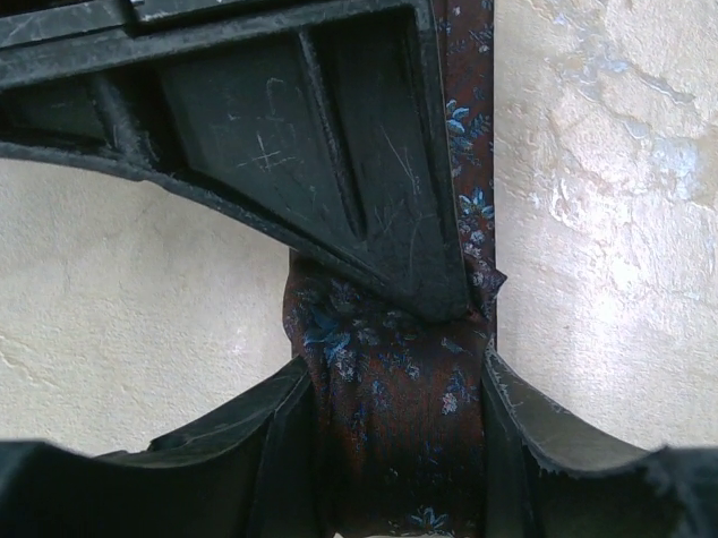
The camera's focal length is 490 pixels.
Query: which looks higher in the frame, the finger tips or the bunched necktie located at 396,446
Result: The finger tips are higher in the frame.
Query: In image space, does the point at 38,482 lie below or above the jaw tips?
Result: The point at 38,482 appears below the jaw tips in the photo.
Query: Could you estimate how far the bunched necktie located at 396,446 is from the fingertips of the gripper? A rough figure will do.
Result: I estimate 4cm.
